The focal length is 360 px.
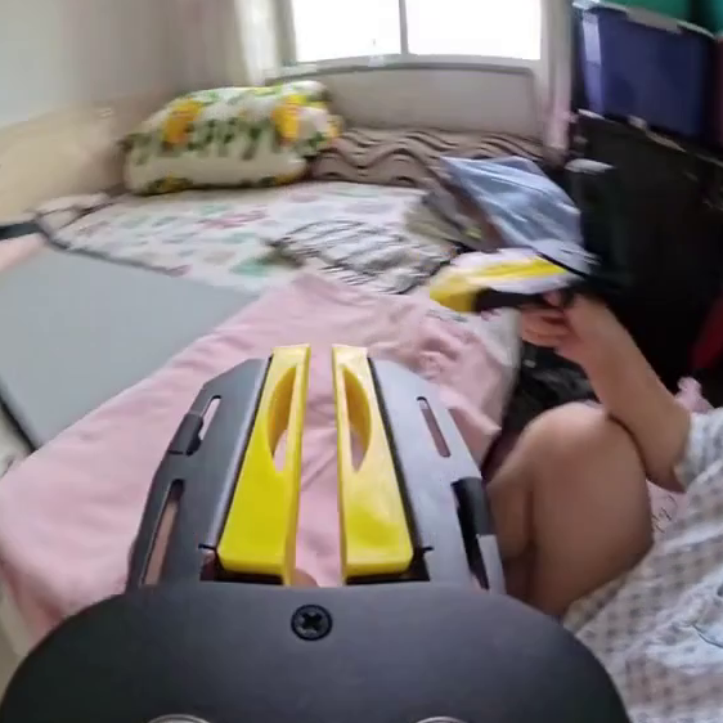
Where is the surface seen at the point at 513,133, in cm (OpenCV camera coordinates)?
(77.3, -109.0, 147.0)

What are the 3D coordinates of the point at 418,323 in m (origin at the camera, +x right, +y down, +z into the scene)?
(0.092, -0.060, 0.570)

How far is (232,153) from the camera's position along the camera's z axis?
1492 mm

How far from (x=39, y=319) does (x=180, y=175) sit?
1339 mm

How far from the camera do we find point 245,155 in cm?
148.8

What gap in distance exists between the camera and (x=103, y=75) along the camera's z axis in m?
1.540

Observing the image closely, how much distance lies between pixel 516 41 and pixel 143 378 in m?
2.210

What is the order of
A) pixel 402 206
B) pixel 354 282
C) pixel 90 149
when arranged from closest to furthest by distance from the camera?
1. pixel 354 282
2. pixel 402 206
3. pixel 90 149

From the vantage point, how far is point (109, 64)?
1538 mm

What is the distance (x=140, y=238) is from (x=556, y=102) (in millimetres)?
1725

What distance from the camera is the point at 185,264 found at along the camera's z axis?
2.861 feet

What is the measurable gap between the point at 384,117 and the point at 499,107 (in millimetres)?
626

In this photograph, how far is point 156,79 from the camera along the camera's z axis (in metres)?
1.871

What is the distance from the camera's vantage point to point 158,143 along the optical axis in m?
1.520

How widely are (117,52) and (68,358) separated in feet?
8.557

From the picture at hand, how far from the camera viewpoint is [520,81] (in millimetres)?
1322

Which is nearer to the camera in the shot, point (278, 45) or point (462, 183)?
point (462, 183)

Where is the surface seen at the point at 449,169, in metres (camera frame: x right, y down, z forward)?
(0.265, -0.546, 0.937)

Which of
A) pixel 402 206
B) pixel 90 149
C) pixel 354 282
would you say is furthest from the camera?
pixel 90 149

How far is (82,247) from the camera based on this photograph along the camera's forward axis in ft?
3.608

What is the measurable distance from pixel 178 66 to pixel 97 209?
54.04 inches

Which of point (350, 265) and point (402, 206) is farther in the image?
point (402, 206)

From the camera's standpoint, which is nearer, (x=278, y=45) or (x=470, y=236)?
(x=470, y=236)
